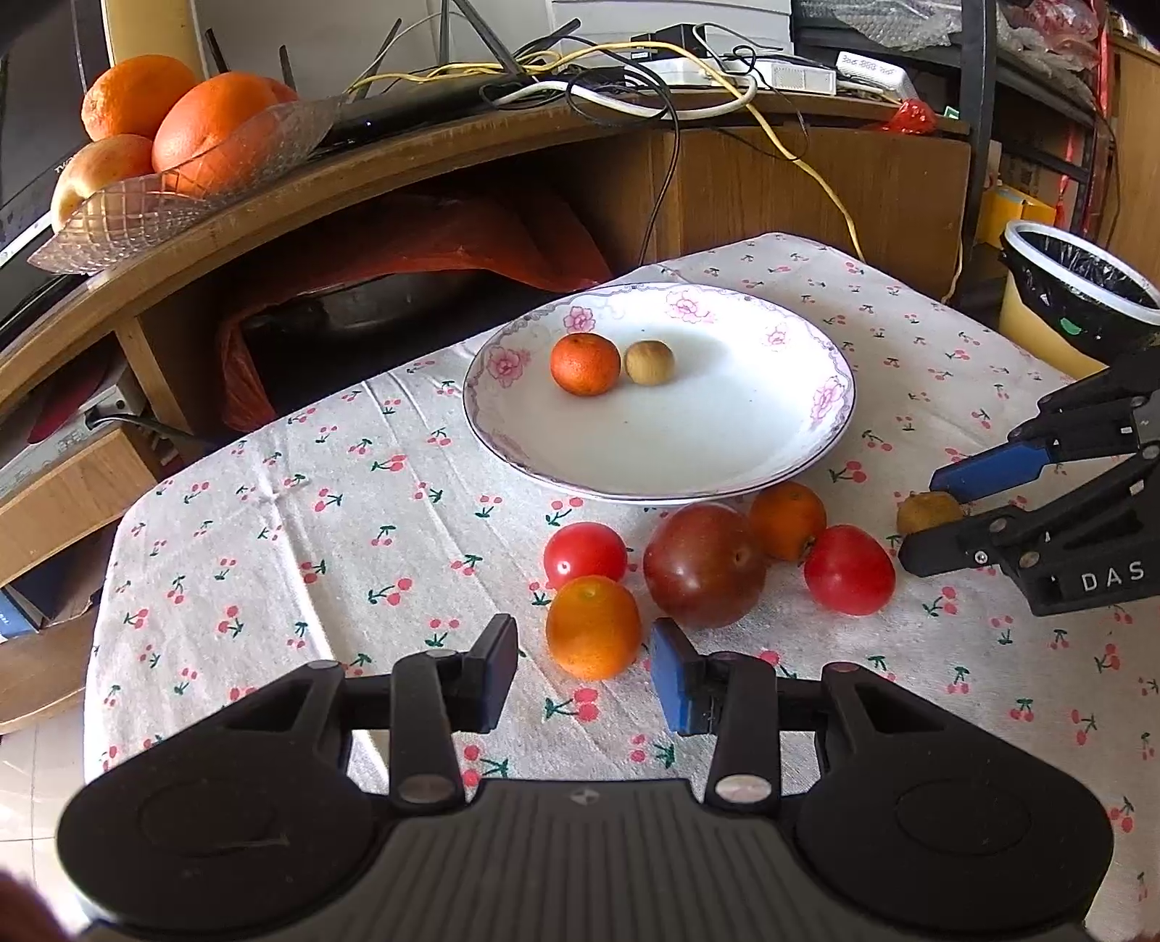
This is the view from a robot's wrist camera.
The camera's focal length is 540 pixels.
The distance from the camera to the small orange seen at (x=586, y=361) is 254 mm.
Measured across, the small orange seen at (x=586, y=361) comes to 34 mm.
The distance from the camera to the cherry-print cloth is 223 mm.
